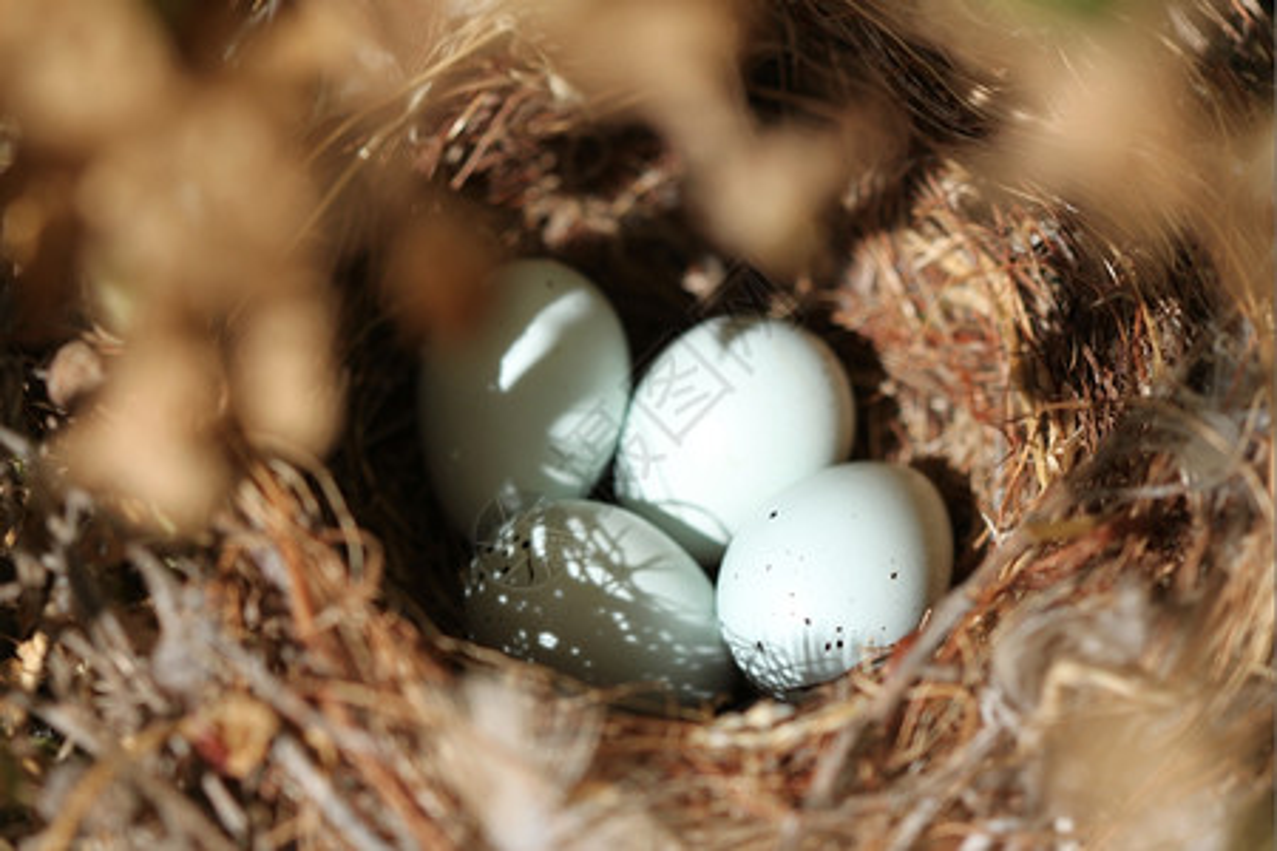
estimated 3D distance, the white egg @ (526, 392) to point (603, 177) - 2.0 cm
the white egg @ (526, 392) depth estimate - 11.7 cm
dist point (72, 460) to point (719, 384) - 4.1 cm
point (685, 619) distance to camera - 11.2 cm
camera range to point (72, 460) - 9.9 cm
